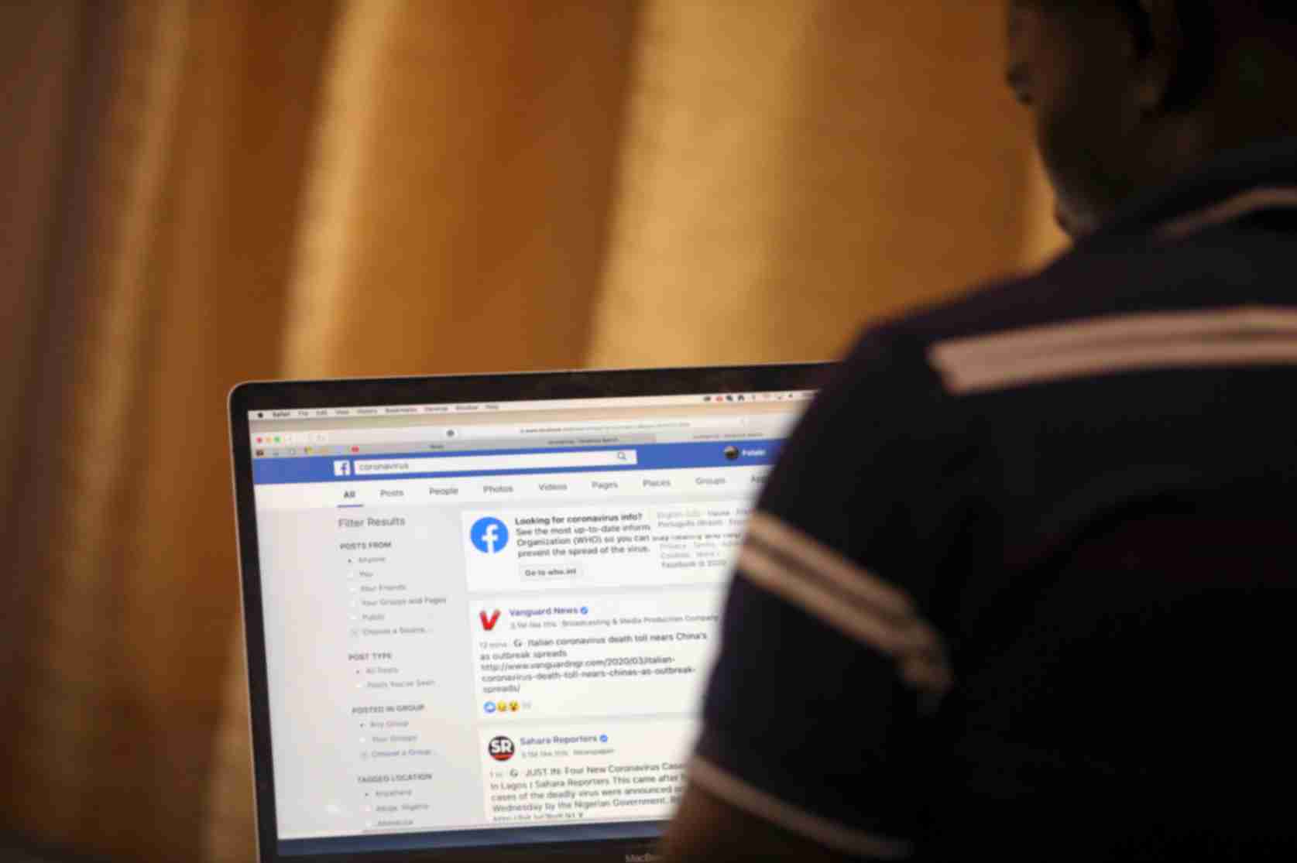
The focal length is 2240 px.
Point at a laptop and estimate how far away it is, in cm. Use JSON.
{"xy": [489, 603], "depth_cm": 94.3}
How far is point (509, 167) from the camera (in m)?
1.09
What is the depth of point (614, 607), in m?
0.95
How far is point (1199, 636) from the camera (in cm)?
59.8
